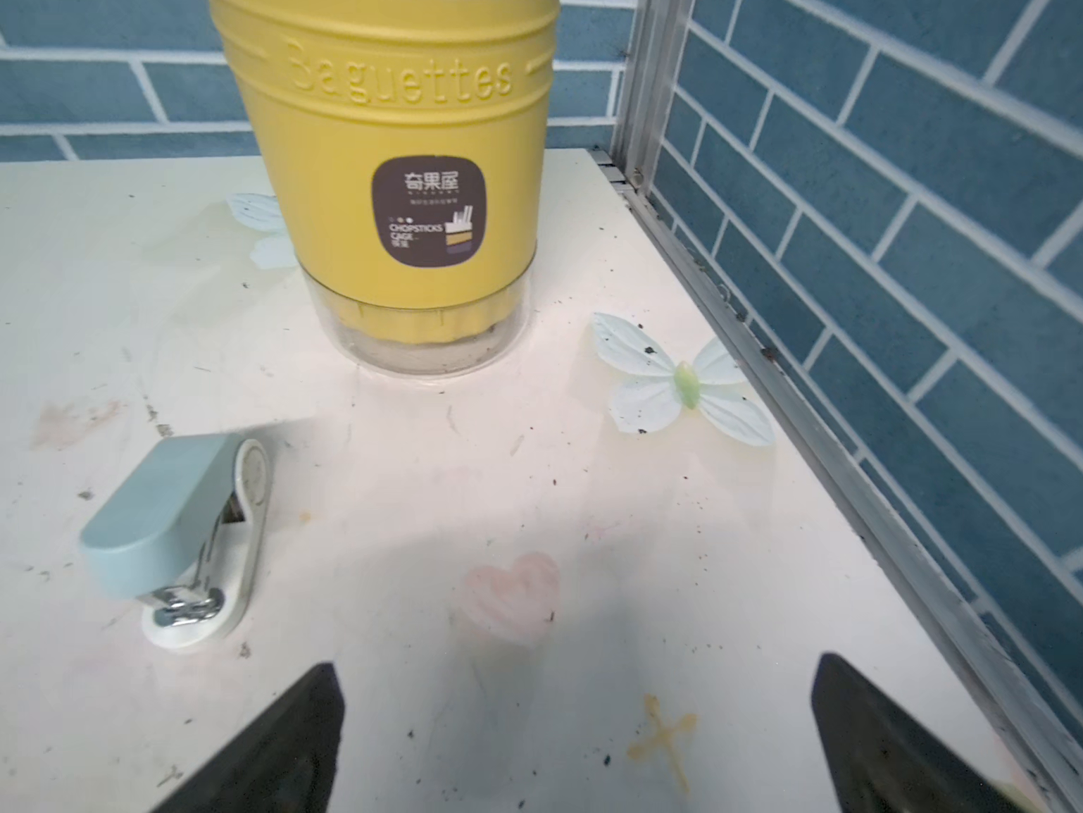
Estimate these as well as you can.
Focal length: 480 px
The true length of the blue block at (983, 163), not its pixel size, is 118 mm.
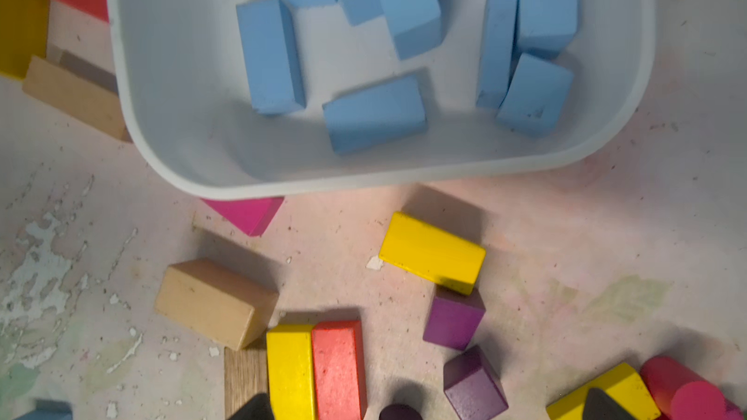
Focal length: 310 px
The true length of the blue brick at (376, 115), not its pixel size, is 59 mm.
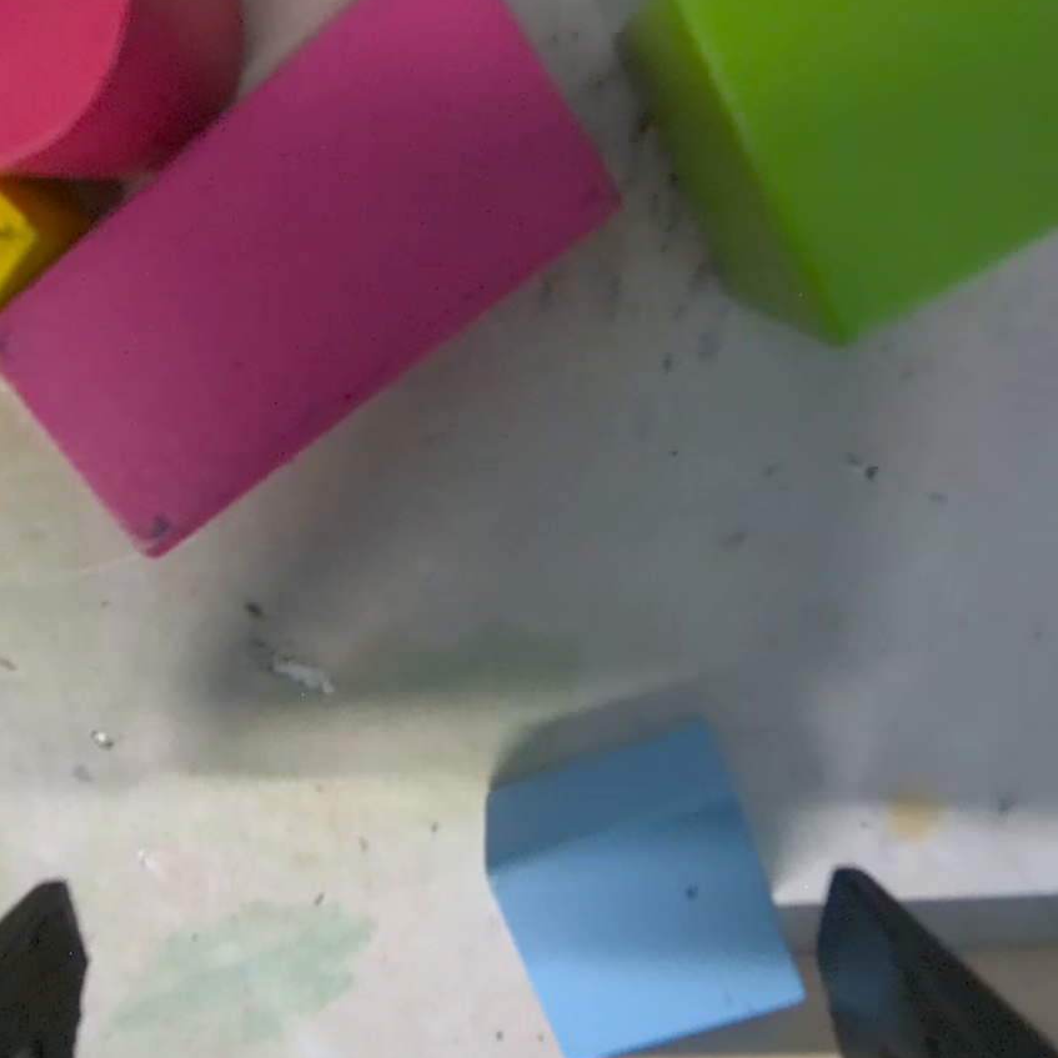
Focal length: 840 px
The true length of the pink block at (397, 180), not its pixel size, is 59 mm.
